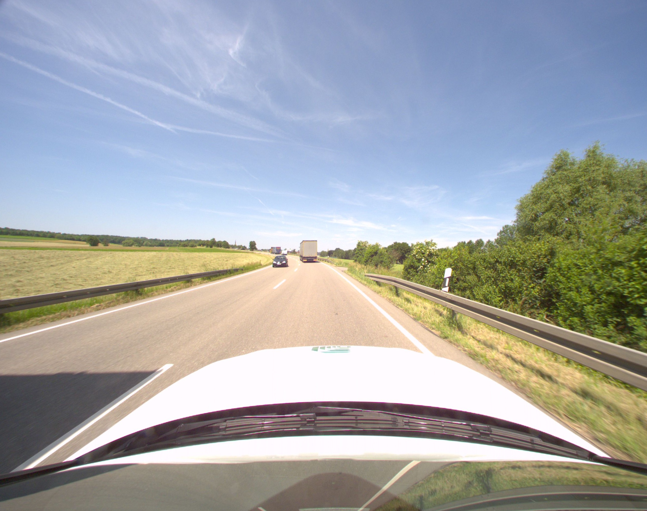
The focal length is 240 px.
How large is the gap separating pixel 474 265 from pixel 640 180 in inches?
988

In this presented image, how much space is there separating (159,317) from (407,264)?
17.2 meters

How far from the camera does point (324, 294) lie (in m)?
9.45

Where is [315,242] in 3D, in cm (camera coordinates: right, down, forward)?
(-224, -204, 4233)

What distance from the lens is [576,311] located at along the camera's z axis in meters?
6.56

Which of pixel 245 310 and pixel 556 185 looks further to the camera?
pixel 556 185

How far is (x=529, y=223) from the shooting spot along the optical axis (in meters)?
27.0

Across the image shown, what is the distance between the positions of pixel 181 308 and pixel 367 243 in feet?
102

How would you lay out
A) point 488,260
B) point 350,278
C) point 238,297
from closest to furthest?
point 238,297 → point 488,260 → point 350,278

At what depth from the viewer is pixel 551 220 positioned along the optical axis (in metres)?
25.2

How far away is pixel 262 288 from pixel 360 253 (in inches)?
975

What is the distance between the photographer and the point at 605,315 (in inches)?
232

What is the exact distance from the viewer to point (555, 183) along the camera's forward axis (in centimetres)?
2630

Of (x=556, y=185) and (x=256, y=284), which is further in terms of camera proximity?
(x=556, y=185)

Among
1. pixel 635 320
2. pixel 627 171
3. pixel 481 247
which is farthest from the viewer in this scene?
pixel 627 171

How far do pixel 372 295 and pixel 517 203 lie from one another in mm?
31384

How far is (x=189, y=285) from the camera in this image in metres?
12.6

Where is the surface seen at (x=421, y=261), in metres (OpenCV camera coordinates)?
(7.17, 0.54, 18.47)

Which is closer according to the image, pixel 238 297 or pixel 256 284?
pixel 238 297

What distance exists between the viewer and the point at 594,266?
6537 millimetres

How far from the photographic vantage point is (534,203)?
88.7 ft

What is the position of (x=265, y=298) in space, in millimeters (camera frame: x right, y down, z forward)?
(-2249, 1568, 8671)

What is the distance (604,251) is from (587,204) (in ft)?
81.1
